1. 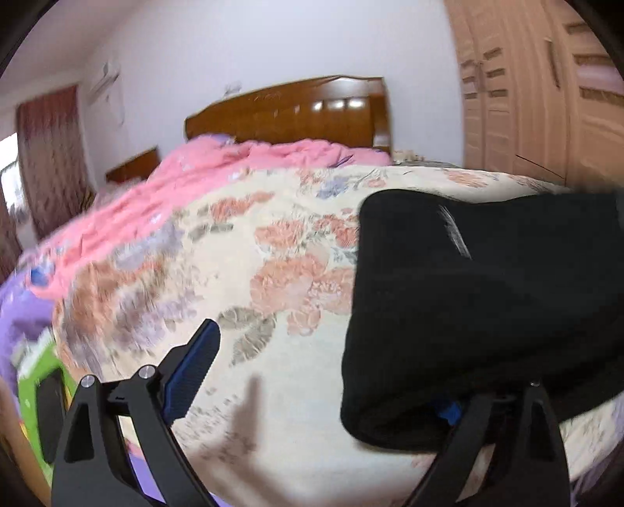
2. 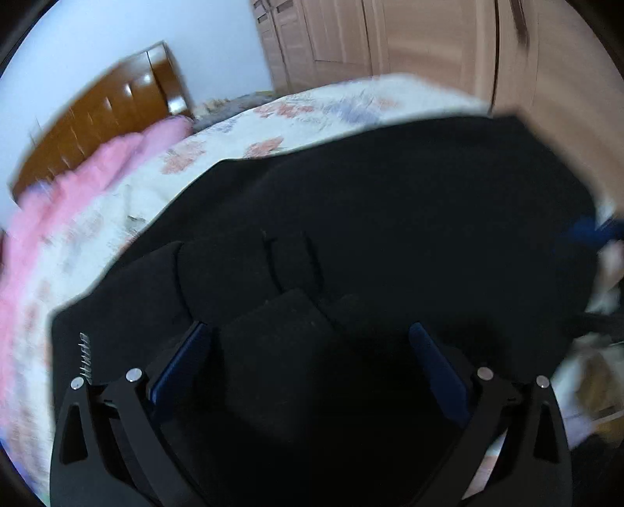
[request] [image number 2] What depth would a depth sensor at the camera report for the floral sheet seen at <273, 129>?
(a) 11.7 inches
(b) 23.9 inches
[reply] a
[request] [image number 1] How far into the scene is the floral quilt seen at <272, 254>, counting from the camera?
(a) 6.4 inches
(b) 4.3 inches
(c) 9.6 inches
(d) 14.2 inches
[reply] c
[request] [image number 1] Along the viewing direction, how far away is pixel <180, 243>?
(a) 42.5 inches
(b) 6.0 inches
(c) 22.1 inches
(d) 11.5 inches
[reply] d
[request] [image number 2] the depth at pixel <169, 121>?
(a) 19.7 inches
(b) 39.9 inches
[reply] b
